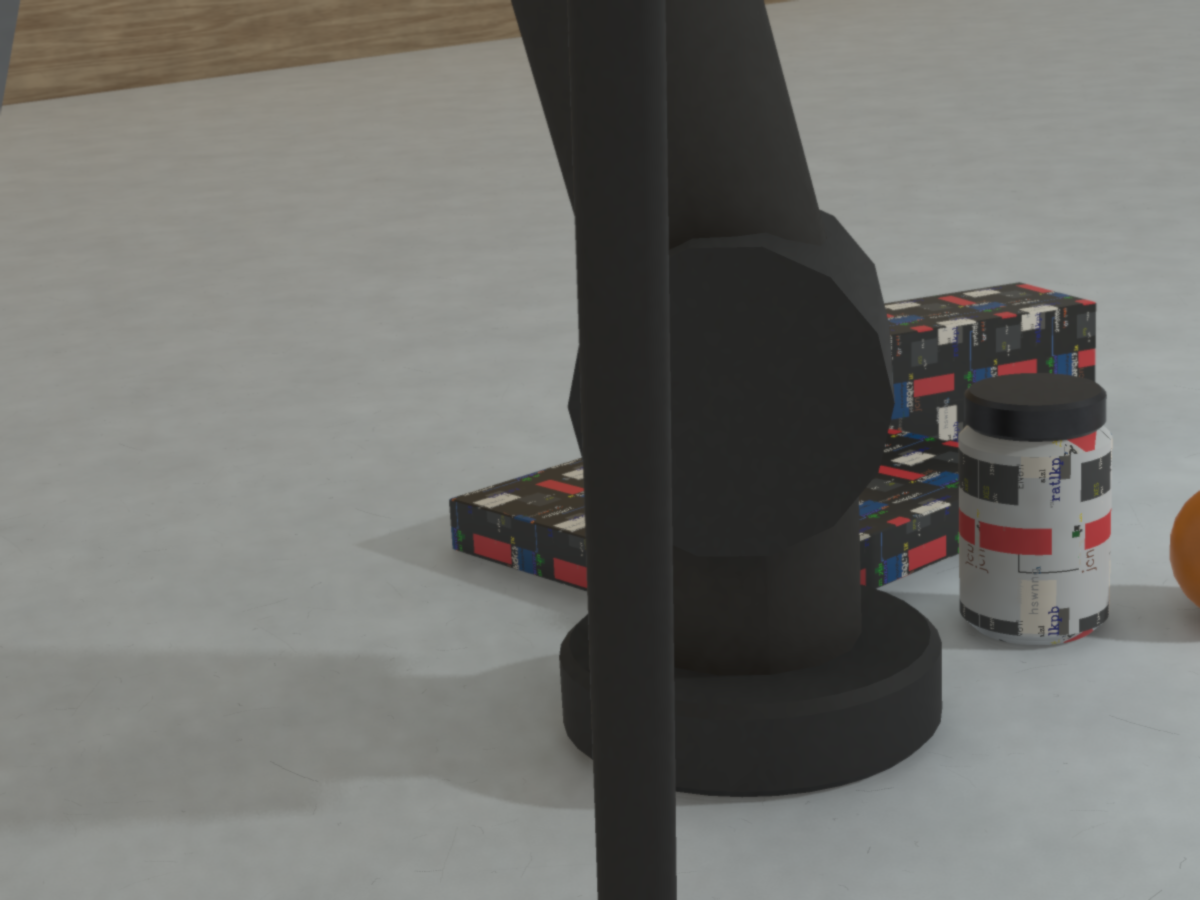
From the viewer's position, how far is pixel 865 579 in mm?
907

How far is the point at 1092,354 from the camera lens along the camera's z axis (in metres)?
1.121

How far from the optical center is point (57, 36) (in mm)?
3289

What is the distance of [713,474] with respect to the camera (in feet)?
2.286

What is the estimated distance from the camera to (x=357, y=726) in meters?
0.797

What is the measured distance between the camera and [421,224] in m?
1.930

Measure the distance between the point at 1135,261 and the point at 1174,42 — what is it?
1774 millimetres

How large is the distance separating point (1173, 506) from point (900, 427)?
0.149 meters

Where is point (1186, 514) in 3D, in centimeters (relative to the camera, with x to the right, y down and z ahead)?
(24.1, 2.7, 84.5)

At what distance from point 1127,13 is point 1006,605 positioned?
3181 mm

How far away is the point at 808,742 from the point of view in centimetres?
71.1

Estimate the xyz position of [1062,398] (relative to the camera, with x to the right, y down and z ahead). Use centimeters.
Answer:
(18.4, -2.1, 81.9)

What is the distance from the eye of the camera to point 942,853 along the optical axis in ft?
2.203

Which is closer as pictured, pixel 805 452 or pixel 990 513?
pixel 805 452

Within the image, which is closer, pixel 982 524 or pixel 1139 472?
pixel 982 524

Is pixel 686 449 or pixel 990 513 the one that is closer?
pixel 686 449

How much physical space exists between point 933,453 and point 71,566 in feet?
1.405
